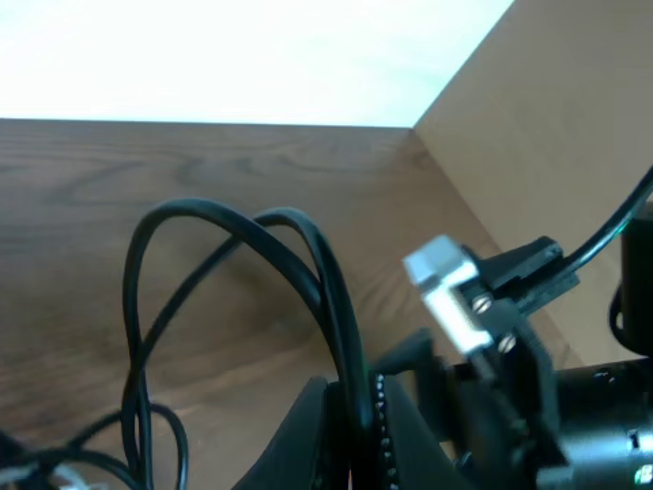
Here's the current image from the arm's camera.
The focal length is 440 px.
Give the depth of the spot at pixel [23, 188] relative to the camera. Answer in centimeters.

About 44.3 centimeters.

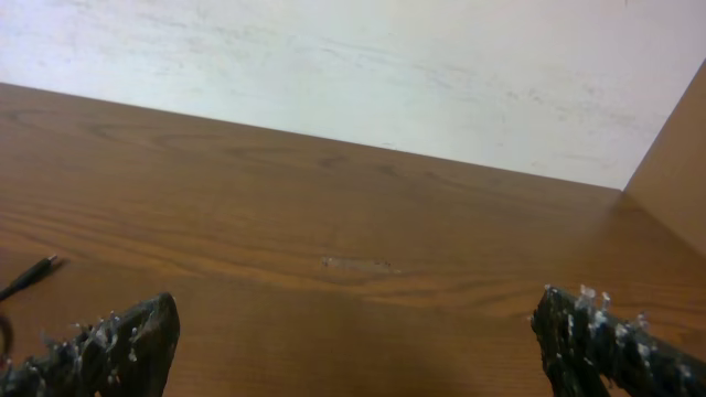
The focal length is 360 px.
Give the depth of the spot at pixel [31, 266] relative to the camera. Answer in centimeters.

About 29.0 centimeters.

